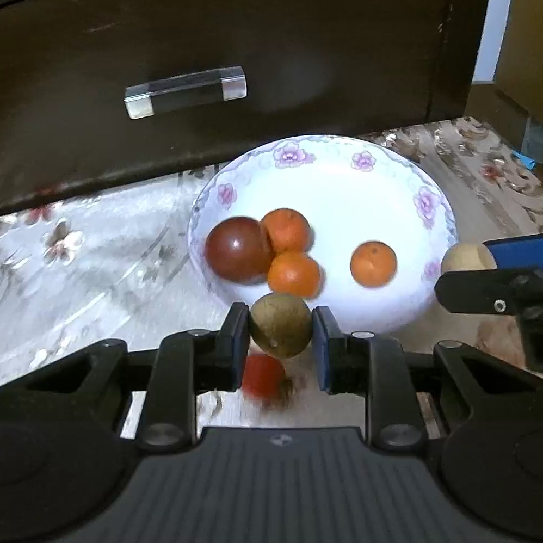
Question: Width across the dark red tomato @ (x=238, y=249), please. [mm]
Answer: The dark red tomato @ (x=238, y=249): about 43 mm.

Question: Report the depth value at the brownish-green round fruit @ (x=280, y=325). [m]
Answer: Its depth is about 0.139 m.

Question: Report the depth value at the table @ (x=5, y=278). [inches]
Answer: 10.7 in.

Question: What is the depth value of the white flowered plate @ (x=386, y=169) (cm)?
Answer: About 30.8 cm.

